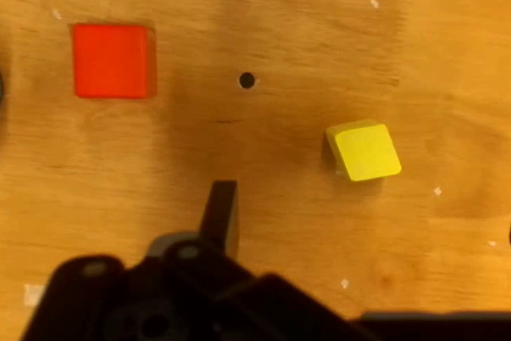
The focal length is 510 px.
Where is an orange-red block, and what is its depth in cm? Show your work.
Location: (114, 47)
Edge pixels: (114, 24), (114, 97)
Size in pixels = 97 − 24 = 73 px
Actual size ≈ 3.9 cm
Distance from the camera = focal length × actual size ÷ size in pixels = 510 × 3.9 ÷ 73 = 27.2 cm
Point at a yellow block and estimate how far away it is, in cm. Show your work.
Location: (359, 140)
Edge pixels: (354, 122), (372, 178)
Size in pixels = √((372 − 354)² + (178 − 122)²) = 59 px
Actual size ≈ 3.5 cm
Distance from the camera = focal length × actual size ÷ size in pixels = 510 × 3.5 ÷ 59 = 30.3 cm
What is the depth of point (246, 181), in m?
0.33
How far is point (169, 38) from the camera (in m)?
0.31
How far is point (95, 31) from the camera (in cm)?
27.1
